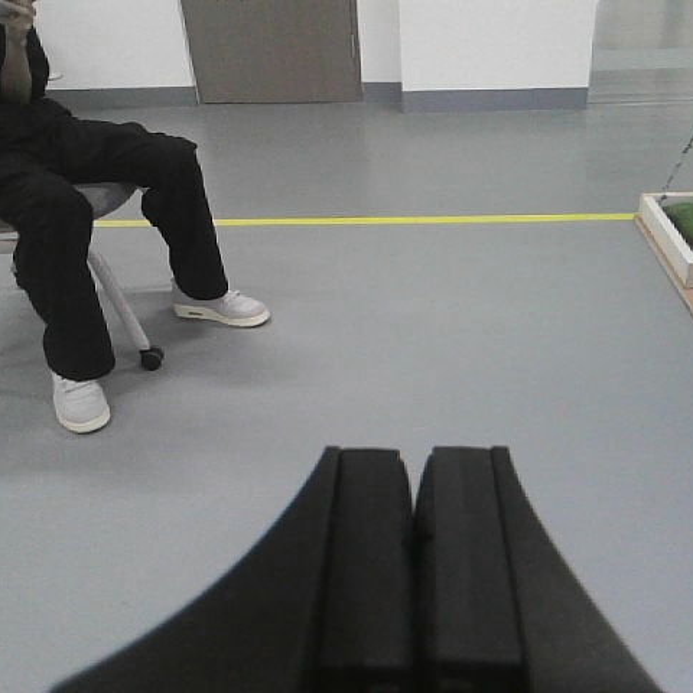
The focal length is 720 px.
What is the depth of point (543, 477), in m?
1.40
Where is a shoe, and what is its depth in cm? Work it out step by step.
Pixel: (81, 407)
Endpoints: (81, 381), (81, 432)
Apparent size = 432 − 381 = 51 px
Real size ≈ 11.5 cm
Depth = focal length × real size / apparent size = 720 × 11.5 / 51 = 162.4 cm
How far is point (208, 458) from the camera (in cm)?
148.5
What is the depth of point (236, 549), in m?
1.27
